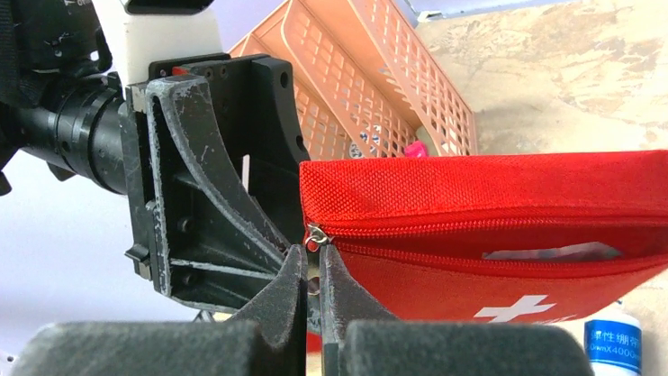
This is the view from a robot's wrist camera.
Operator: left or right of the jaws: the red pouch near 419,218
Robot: The red pouch near 419,218? right.
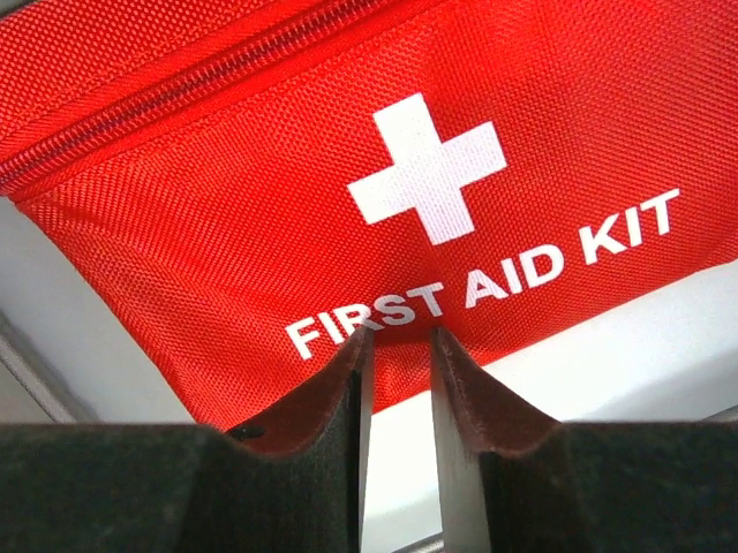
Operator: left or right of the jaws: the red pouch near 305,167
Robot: The red pouch near 305,167? left.
